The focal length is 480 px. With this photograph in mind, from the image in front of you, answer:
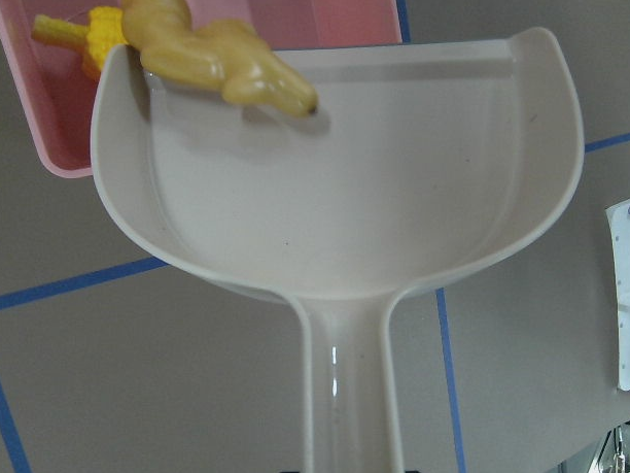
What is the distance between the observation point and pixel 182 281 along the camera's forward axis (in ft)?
1.27

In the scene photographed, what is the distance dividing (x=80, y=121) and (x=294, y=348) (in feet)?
0.84

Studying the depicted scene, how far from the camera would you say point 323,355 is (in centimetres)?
14.4

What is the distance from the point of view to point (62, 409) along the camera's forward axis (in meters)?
0.36

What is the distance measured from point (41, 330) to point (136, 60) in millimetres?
222

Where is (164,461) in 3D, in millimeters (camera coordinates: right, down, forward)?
(-125, 187, 397)

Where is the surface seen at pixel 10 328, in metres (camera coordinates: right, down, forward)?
(-0.217, 0.065, 0.340)

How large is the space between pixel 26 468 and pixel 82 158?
234 millimetres

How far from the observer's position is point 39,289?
0.35 metres

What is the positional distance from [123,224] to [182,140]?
0.07 meters

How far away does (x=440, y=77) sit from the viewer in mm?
234

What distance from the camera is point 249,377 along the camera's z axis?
42.2 cm

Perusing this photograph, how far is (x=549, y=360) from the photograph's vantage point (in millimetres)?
588

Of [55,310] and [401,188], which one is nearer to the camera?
[401,188]

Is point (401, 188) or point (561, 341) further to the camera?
point (561, 341)

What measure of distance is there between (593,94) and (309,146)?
50.0 cm

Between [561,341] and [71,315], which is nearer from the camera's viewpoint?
[71,315]

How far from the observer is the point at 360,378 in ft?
0.46

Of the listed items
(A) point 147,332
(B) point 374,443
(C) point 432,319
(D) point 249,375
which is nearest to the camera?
(B) point 374,443

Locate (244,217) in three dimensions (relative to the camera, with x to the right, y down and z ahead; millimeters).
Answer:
(-31, -8, 212)

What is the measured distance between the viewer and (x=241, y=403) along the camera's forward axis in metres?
0.42

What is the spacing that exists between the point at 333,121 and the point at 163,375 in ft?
0.87

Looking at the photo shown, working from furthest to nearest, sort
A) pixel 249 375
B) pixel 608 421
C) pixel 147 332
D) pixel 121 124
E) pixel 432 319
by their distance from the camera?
pixel 608 421, pixel 432 319, pixel 249 375, pixel 147 332, pixel 121 124
